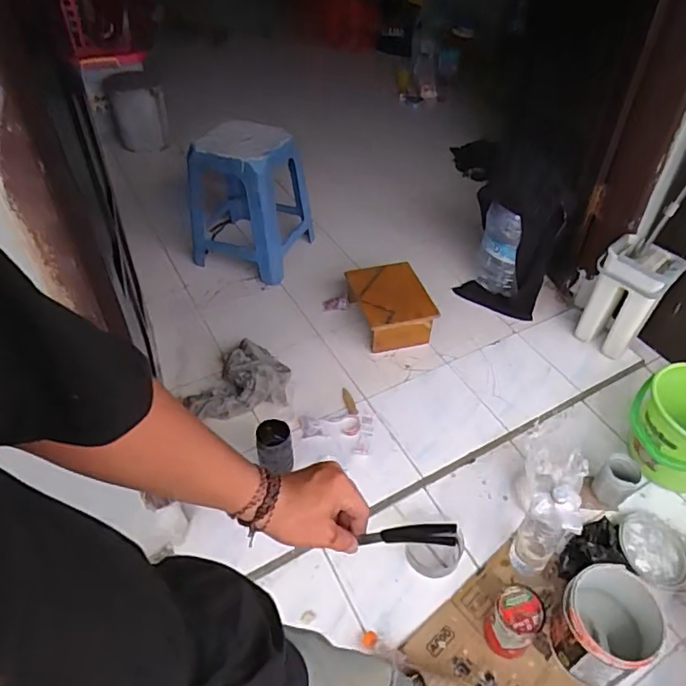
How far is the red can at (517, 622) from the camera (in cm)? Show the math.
Edge pixels: (514, 585), (514, 658)
Actual size ~ 14.7 cm
Apparent size = 658 - 585 = 73 px
Focal length ~ 540 px
Depth = focal length * actual size / apparent size = 540 * 14.7 / 73 = 108.7 cm
